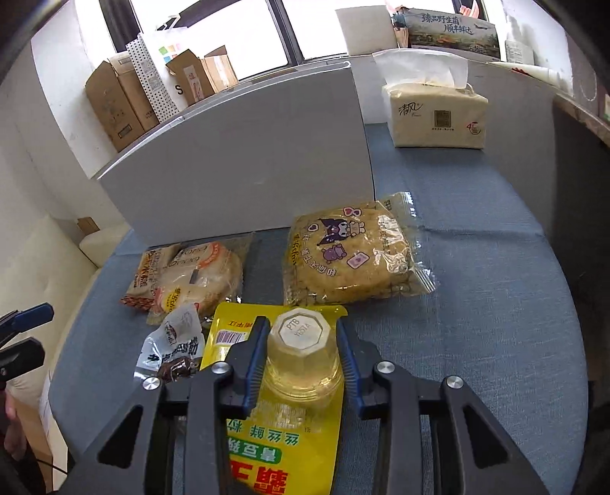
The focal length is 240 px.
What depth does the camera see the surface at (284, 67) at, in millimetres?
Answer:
688 mm
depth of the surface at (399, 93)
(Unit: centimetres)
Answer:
20.4 cm
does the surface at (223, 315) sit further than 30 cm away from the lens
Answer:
no
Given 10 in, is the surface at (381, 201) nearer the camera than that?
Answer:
yes
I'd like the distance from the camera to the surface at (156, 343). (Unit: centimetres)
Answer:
15.2 cm
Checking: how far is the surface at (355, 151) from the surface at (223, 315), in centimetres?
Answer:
13.9 cm
